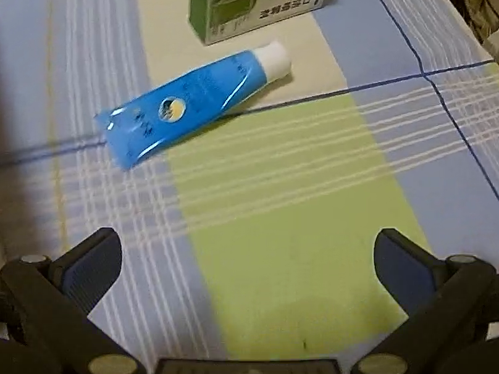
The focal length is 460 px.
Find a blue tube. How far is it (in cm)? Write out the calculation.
Pixel: (144, 125)
Endpoints: (107, 144), (285, 50)
Span in pixels = √((285 - 107)² + (144 - 50)²) = 201 px
True span ≈ 13.9 cm
Distance = focal length × true span / span in pixels = 460 × 13.9 / 201 = 31.8 cm
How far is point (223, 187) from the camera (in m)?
0.293
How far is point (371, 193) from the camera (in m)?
0.301
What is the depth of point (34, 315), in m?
0.072
